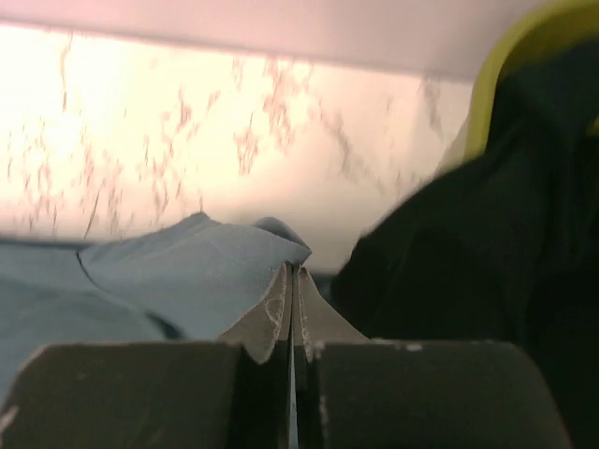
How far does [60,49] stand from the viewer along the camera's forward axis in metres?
0.435

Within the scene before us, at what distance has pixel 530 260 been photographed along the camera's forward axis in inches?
6.14

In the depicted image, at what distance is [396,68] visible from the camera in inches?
14.88

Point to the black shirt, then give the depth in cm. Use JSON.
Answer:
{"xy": [449, 263], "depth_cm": 14.9}

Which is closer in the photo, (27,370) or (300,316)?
(27,370)

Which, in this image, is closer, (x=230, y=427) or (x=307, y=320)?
(x=230, y=427)

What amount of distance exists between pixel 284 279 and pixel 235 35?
13.48 inches

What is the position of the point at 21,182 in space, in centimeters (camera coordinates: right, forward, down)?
(-30.7, 40.2, -4.7)

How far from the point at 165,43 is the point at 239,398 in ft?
1.544

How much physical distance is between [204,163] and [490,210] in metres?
0.299

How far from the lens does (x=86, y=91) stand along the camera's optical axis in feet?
1.372

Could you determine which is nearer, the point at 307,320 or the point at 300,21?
the point at 307,320

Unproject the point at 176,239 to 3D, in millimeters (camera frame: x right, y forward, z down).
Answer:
(-118, 354, 14)

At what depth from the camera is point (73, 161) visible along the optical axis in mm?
401

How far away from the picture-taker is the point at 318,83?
1.273 ft

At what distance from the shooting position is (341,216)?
14.01 inches

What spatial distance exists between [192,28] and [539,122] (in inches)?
14.21

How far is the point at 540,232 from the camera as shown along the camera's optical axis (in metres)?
0.156
